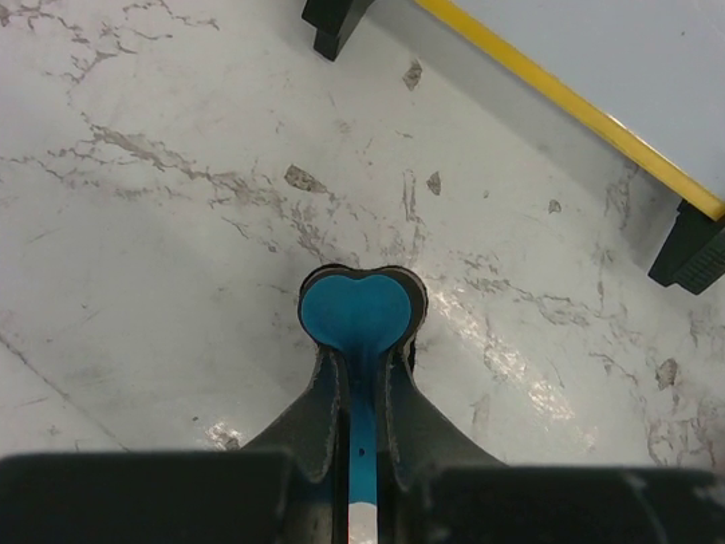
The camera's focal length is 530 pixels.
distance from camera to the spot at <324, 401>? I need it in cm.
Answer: Maybe 10.3 cm.
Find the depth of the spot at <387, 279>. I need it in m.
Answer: Approximately 0.134 m.
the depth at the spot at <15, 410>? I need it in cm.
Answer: It's 18.1 cm away.
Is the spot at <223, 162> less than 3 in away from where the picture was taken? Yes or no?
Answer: No.
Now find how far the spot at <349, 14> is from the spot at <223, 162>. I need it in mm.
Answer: It's about 65 mm.
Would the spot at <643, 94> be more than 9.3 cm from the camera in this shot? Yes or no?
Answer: Yes.
